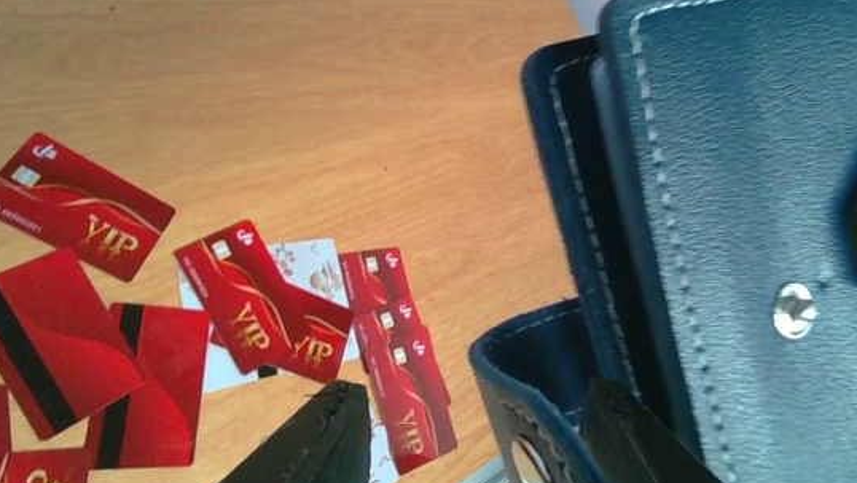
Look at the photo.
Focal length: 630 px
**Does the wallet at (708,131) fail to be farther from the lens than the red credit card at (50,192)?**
yes

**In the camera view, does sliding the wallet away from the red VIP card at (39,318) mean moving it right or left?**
right

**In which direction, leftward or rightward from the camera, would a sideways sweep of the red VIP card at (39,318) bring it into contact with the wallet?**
rightward

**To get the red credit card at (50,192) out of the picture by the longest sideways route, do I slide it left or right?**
right

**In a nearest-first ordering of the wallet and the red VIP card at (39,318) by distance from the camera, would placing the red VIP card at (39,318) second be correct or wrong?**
correct

